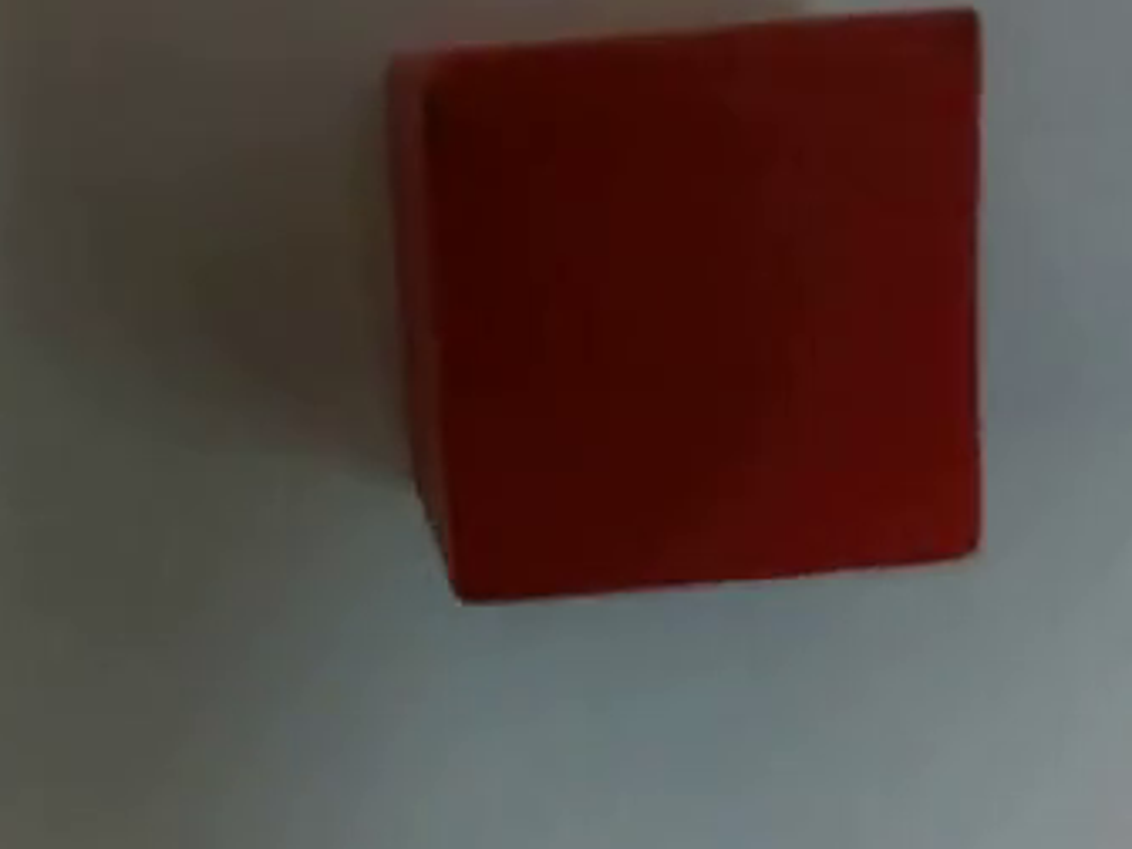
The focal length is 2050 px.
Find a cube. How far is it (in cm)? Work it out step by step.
Position in the image: (688, 250)
Edges: (679, 33), (721, 581)
Size in pixels = √((721 - 679)² + (581 - 33)²) = 550 px
Actual size ≈ 5.0 cm
Depth = focal length × actual size / size in pixels = 2050 × 5.0 / 550 = 18.6 cm
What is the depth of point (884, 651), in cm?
24.9
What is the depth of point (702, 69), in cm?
18.4
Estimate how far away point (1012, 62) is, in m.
0.23
